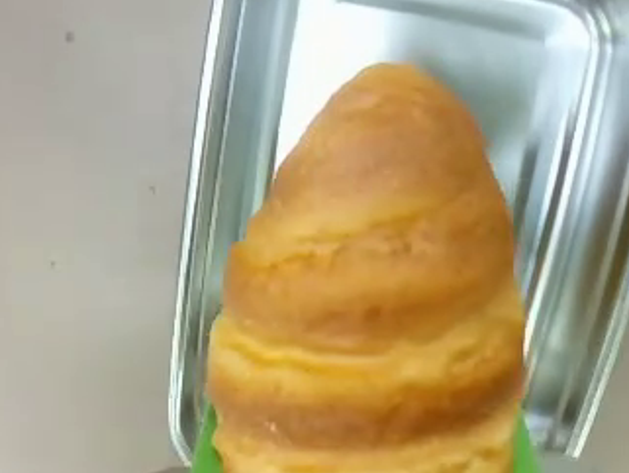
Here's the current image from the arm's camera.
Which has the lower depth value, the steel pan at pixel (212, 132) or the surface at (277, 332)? surface at (277, 332)
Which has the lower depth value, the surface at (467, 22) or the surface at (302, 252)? surface at (302, 252)
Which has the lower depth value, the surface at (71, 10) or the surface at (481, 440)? surface at (481, 440)
